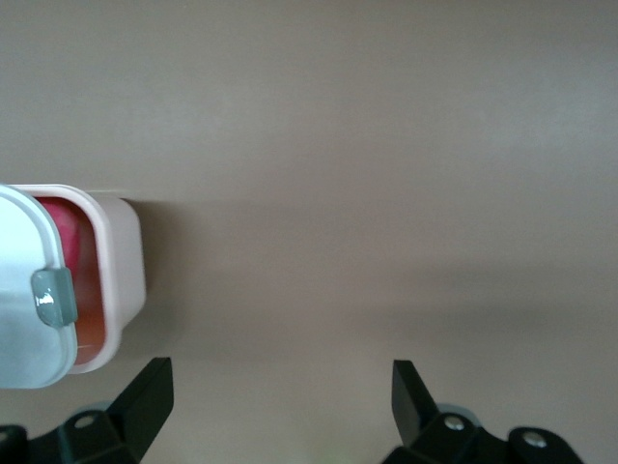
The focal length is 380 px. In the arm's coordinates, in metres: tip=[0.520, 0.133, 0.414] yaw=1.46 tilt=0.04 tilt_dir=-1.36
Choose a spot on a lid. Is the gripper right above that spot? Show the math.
Lid: at (37, 297)
Where the gripper would land: (311, 237)
Error right in the image ≈ -0.287 m
Error up in the image ≈ -0.033 m
Image right, in the arm's axes = (cos(yaw), sin(yaw)) = (cos(1.46), sin(1.46)) = (0.111, 0.994)
Image up, in the arm's axes = (-sin(yaw), cos(yaw)) = (-0.994, 0.111)
Move = error right * image right + error up * image up = -0.287 * (0.111, 0.994) + (-0.033) * (-0.994, 0.111) = (0.001, -0.289) m
Target = tip + move = (0.520, 0.133) + (0.001, -0.289) = (0.521, -0.156) m
Length of the move = sqrt(0.001^2 + (-0.289)^2) = 0.289 m
Lined up (within 0.02 m)? 0.289 >= 0.02, so no
